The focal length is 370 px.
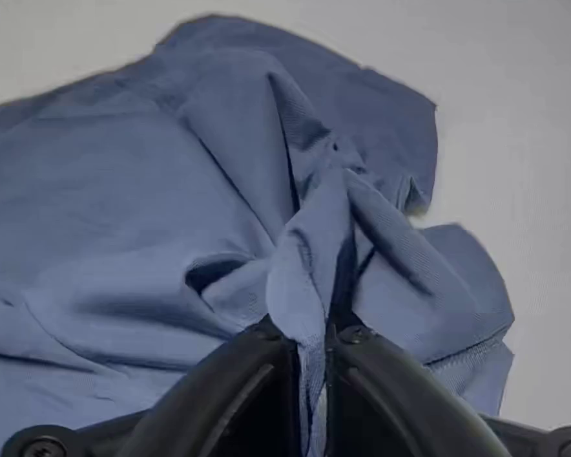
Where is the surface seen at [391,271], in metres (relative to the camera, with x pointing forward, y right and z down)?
(0.140, 0.041, 0.018)

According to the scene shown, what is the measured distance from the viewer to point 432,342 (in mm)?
124

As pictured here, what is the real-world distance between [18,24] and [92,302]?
51.6cm

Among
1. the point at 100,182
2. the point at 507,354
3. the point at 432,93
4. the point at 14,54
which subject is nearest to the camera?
the point at 507,354

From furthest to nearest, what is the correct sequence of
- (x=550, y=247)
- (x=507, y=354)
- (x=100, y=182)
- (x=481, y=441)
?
(x=100, y=182), (x=550, y=247), (x=507, y=354), (x=481, y=441)

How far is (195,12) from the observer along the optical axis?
0.319 meters

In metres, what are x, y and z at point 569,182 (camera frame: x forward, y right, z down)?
(0.166, 0.161, -0.018)

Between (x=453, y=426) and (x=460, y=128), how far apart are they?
181 millimetres

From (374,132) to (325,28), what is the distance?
0.482 feet

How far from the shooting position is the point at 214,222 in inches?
6.34

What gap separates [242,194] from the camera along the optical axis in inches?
6.70

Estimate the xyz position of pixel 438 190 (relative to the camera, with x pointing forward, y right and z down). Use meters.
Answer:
(0.171, 0.076, -0.017)

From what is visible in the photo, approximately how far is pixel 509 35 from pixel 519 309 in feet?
0.836

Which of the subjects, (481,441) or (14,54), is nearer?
(481,441)

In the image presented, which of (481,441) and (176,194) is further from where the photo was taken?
(176,194)

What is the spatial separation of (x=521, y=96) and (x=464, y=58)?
57mm

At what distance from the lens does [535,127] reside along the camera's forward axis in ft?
0.625

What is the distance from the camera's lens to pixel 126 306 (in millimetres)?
140

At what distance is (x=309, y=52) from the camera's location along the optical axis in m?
0.242

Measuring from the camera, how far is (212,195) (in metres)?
0.170

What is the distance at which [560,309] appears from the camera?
13.2 cm

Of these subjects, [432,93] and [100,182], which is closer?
[100,182]

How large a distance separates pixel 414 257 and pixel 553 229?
87 millimetres
